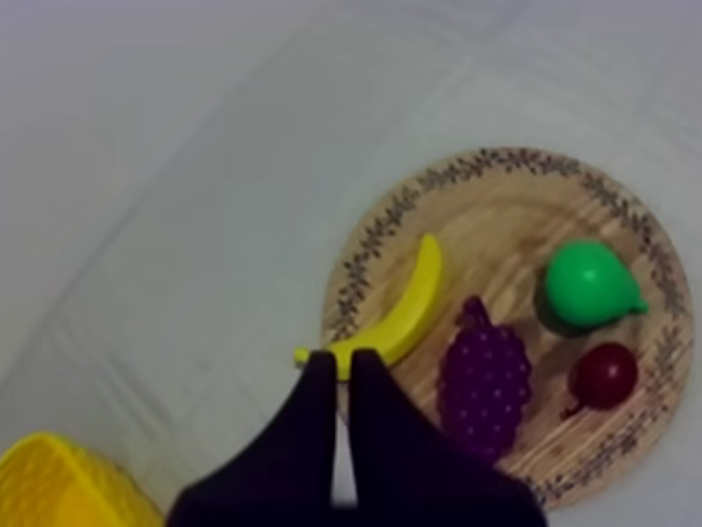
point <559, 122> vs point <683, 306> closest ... Point <683, 306>.
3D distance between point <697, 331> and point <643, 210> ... 12.1 cm.
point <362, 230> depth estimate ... 49.3 cm.
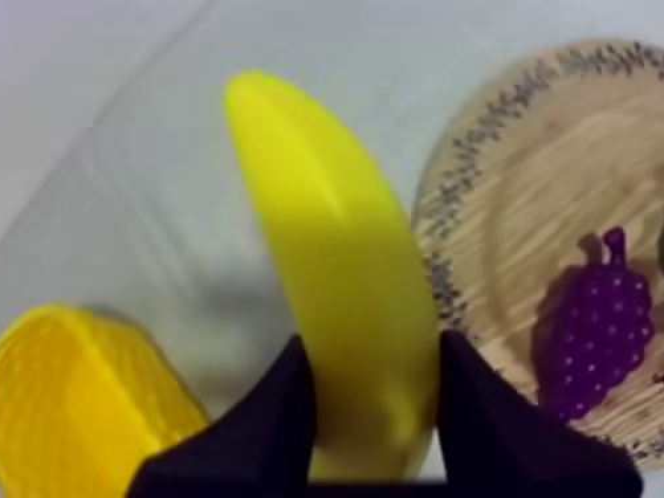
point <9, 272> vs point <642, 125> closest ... Point <642, 125>.
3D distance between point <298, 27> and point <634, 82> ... 27.3 cm.
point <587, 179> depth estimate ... 33.8 cm.
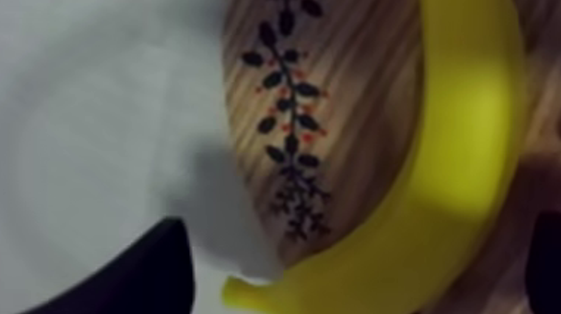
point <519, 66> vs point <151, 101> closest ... Point <519, 66>.
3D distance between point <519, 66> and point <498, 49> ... 1.1 cm.
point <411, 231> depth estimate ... 16.4 cm.
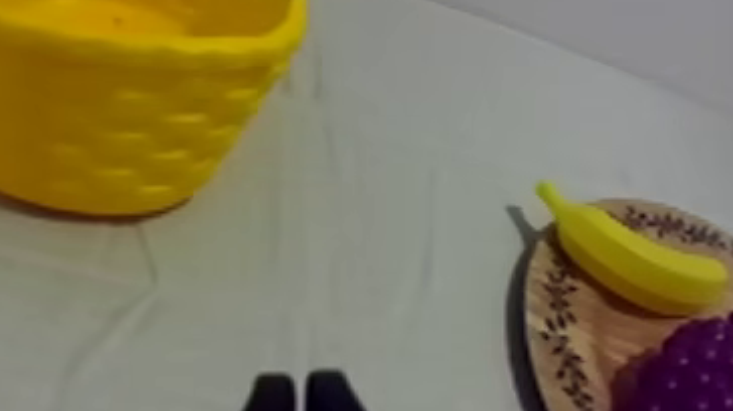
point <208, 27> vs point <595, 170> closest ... Point <208, 27>.
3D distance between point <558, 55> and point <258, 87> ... 45.5 cm.
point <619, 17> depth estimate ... 71.8 cm.
